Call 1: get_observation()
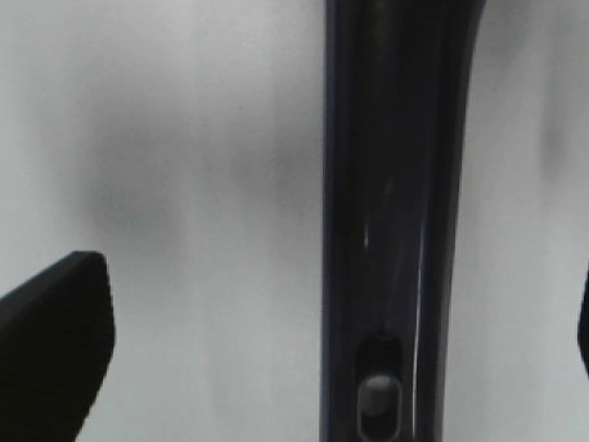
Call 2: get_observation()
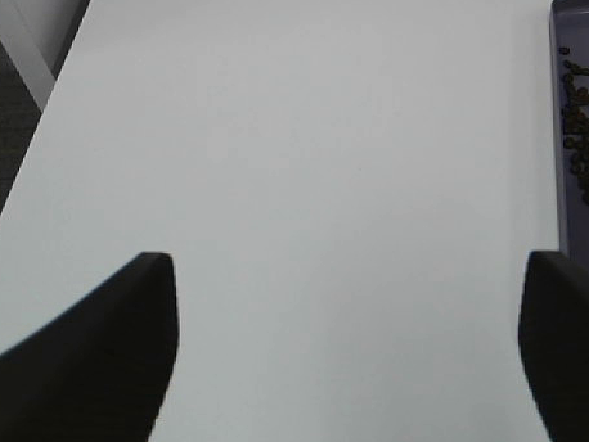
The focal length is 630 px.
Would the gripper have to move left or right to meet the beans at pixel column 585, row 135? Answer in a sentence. For the beans at pixel column 585, row 135, it's right.
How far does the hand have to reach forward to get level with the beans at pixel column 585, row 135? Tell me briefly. Roughly 339 millimeters.
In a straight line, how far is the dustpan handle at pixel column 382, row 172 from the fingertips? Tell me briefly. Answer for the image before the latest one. 43 millimeters in a straight line.
